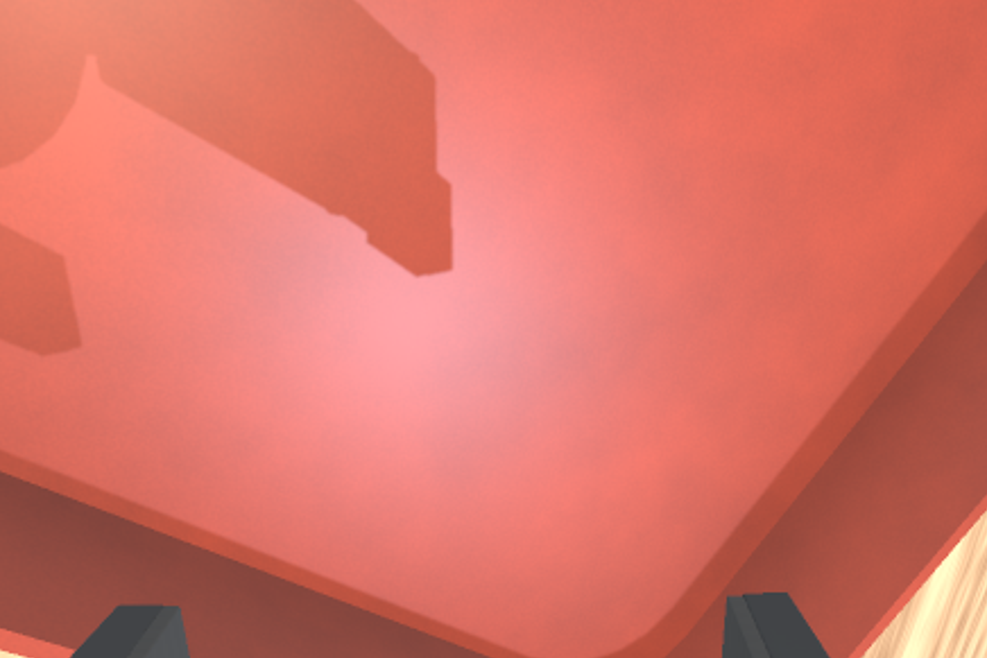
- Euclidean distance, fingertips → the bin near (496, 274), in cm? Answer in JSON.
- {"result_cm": 10.1}
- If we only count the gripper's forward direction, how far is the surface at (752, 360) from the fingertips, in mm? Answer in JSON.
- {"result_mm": 120}
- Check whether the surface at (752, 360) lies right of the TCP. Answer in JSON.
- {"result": true}
